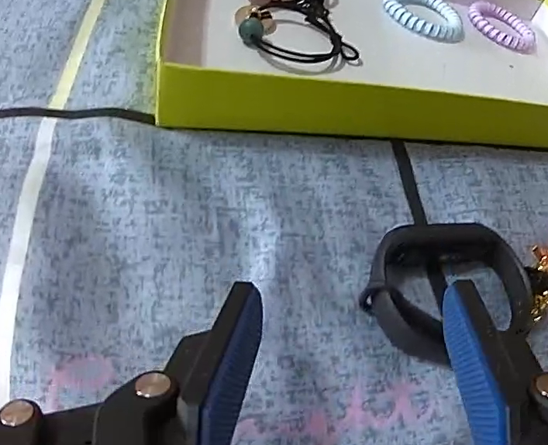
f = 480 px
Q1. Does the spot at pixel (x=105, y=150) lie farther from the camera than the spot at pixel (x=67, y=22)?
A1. no

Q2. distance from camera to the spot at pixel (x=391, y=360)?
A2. 15.5 cm

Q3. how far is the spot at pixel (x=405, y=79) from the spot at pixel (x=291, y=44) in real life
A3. 6.4 cm

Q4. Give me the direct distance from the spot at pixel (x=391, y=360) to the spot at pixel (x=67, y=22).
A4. 22.5 cm

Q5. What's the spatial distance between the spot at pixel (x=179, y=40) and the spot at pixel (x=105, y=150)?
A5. 7.7 cm

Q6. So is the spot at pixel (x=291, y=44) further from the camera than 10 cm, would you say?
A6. yes

